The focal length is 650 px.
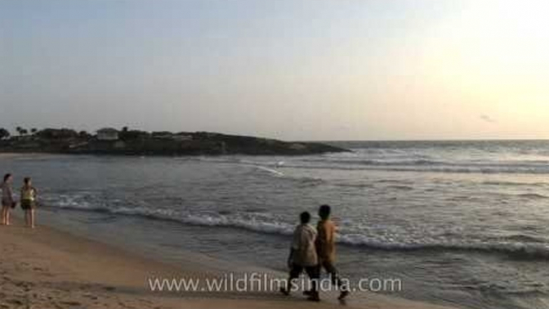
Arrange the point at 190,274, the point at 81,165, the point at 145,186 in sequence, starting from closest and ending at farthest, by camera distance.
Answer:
the point at 190,274
the point at 145,186
the point at 81,165

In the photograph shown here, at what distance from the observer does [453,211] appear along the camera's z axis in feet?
67.8

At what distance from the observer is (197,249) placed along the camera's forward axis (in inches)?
572

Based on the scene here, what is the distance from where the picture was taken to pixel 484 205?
22.3 metres

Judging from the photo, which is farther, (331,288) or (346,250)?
(346,250)

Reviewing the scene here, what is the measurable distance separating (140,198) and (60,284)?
1628 centimetres

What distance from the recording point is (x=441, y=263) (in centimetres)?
1286

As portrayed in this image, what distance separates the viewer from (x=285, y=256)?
13667 millimetres

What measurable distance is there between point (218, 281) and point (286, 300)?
1.76 meters

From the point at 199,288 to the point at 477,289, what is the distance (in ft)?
15.1

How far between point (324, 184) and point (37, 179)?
17.2 metres

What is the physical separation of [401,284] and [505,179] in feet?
89.6

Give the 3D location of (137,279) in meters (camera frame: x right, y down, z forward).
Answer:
(-2.29, 2.10, 10.90)

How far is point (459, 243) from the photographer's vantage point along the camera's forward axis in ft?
48.3

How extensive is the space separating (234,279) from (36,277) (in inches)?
127

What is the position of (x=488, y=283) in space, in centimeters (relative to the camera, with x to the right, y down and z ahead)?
(369, 222, 1125)

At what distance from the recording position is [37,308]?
26.0 feet

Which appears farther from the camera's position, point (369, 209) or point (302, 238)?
point (369, 209)

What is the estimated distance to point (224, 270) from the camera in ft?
39.6

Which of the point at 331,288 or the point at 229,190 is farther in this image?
the point at 229,190

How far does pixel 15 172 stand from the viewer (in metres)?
46.9

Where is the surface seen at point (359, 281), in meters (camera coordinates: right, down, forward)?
(1.48, 2.23, 11.45)

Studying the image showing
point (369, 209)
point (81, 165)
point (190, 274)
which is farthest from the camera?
point (81, 165)
